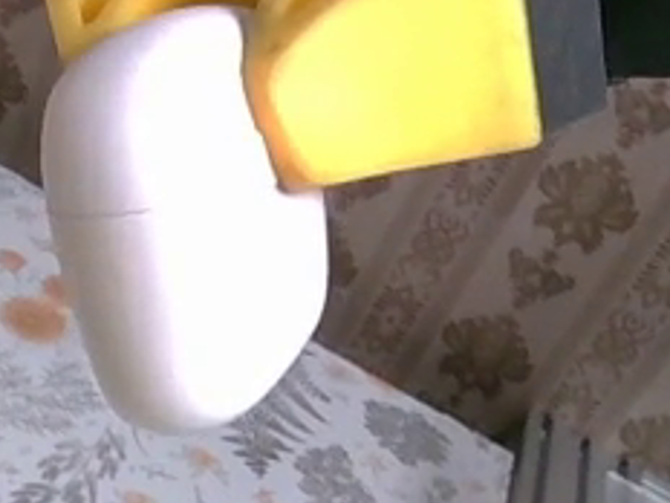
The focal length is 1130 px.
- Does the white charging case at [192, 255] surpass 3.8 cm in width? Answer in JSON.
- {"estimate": false}
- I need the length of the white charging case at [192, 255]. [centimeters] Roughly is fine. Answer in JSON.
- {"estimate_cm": 4}
